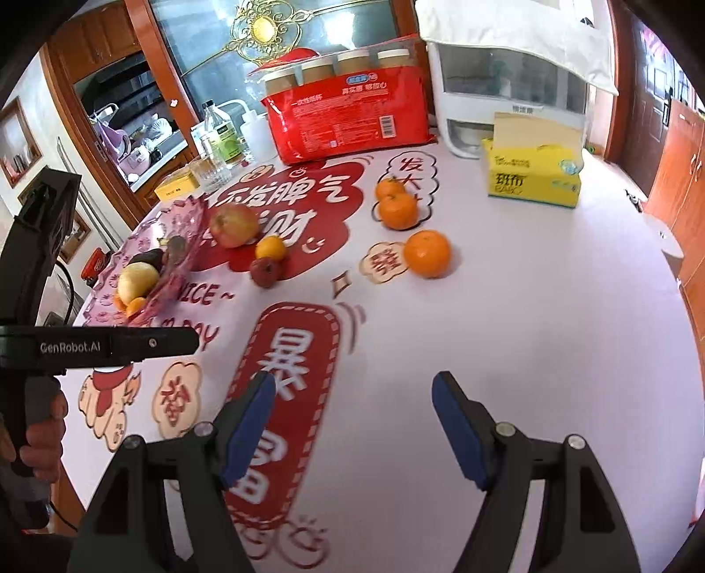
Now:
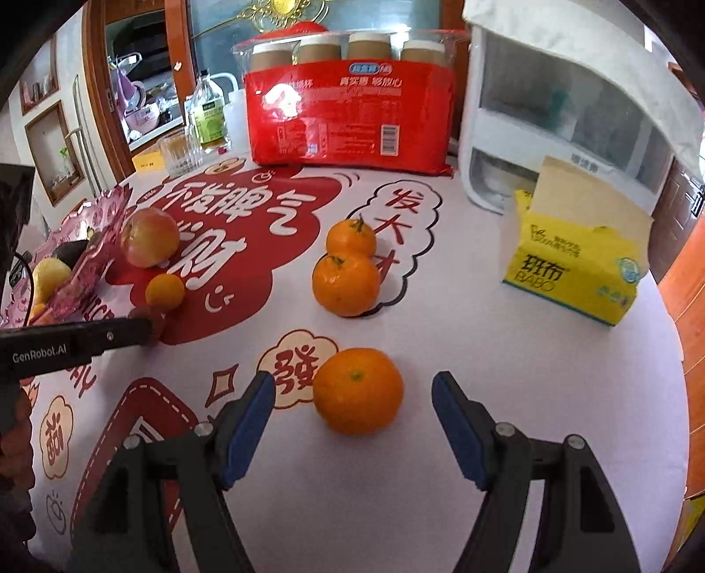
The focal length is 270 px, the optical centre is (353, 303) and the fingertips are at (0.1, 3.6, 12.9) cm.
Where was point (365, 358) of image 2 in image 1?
[426, 232]
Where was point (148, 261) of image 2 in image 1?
[241, 240]
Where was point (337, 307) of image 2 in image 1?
[399, 223]
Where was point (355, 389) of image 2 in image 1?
[428, 244]
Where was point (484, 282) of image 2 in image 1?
[478, 198]
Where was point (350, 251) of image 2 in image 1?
[396, 193]
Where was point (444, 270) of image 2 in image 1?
[451, 197]
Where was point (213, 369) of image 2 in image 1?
[329, 279]
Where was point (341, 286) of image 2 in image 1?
[399, 209]
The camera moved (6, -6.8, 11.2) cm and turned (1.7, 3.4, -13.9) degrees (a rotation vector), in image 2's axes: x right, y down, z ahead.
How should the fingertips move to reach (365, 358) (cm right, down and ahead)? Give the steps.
Same point in image 1: (426, 232)
Lens distortion: small
Corrected for the turn = (426, 232) rotated by (-1.7, -3.4, 13.9) degrees = (422, 259)
Shift in y = 259 − 358 = -99 px
Pixels from centre = 259 − 303 = -44 px
Depth = (focal length × move down − pixels from centre × move ahead) ÷ shift = (270 × (-6.8) − (-44) × 11.2) ÷ (-99) = (-1836 − (-492.8)) ÷ (-99) = -1343.2 ÷ (-99) = 13.6 cm
Right of the camera = (x − centre x) × depth ÷ focal length = (365 − 353) × 13.6 ÷ 270 = 0.6 cm
Down from the camera = (y − centre y) × depth ÷ focal length = (358 − 303) × 13.6 ÷ 270 = 2.8 cm
From the fingertips = (right, down, depth) − fingertips = (0.6, 2.8, 13.6) − (0.1, 3.6, 12.9) = (0.5, -0.8, 0.7) cm
Would the fingertips close on that exact spot? maybe
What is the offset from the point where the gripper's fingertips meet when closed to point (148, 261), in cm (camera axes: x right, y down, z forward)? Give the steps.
Same point in image 1: (241, 240)
Lens distortion: too large to triangulate
Depth by eye ≈ 20.7 cm
Right of the camera ≈ -20.2 cm
Down from the camera ≈ -4.2 cm
From the fingertips = (right, down, depth) − fingertips = (-20.2, -4.2, 20.7) − (0.1, 3.6, 12.9) = (-20.3, -7.8, 7.8) cm
Would the fingertips close on that exact spot? no
